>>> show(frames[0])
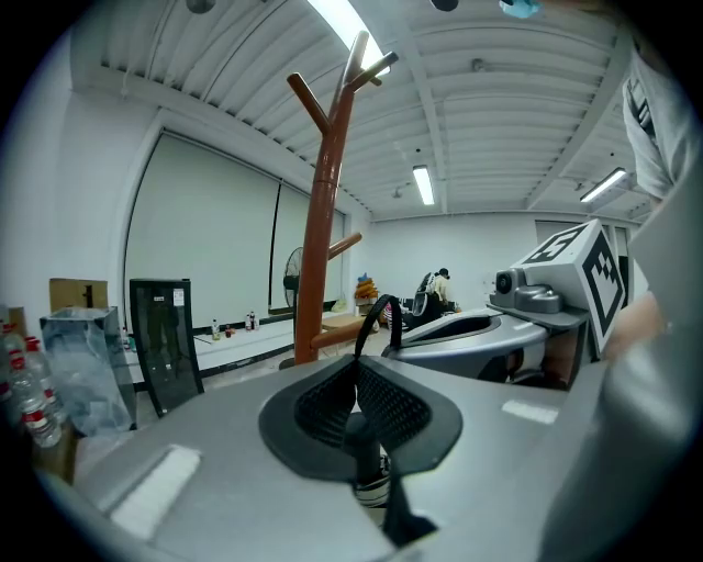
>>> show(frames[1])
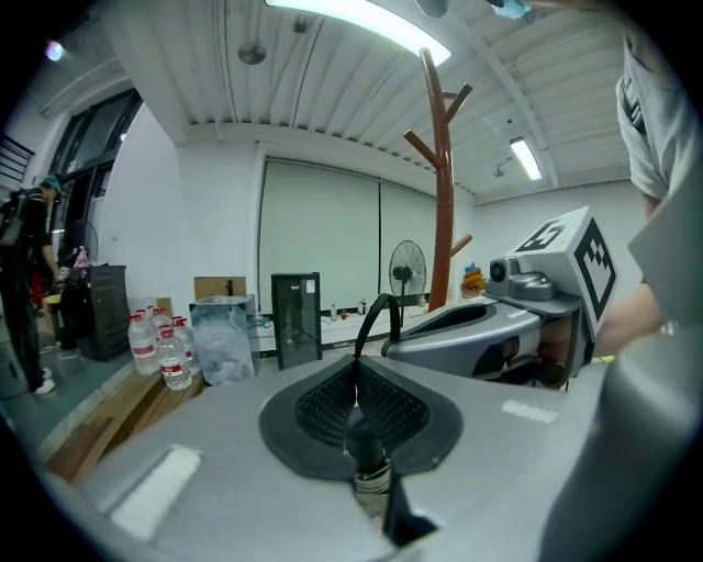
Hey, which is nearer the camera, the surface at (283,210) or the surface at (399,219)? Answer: The surface at (283,210).
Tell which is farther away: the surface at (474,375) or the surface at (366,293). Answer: The surface at (366,293).
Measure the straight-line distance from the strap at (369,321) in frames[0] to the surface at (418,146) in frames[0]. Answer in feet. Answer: 8.4 ft.
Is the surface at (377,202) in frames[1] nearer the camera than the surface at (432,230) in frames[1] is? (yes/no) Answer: Yes.
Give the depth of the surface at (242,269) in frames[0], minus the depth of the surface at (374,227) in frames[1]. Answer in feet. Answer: -2.1 ft.
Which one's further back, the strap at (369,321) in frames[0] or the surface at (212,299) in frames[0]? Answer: The surface at (212,299) in frames[0].
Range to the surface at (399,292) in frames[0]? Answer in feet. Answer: 12.5 ft.
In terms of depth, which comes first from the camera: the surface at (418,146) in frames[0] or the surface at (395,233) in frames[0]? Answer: The surface at (418,146) in frames[0].
